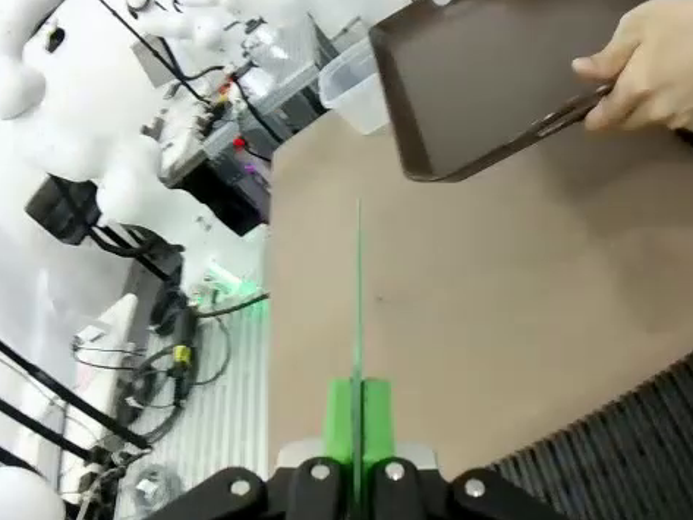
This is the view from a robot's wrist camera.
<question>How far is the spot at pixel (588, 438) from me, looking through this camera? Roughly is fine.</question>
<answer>362 millimeters</answer>
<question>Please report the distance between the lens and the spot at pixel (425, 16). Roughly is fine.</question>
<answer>636 millimeters</answer>
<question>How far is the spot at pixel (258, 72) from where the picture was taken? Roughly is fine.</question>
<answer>1981 millimeters</answer>
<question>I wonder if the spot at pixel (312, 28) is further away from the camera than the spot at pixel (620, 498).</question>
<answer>yes</answer>
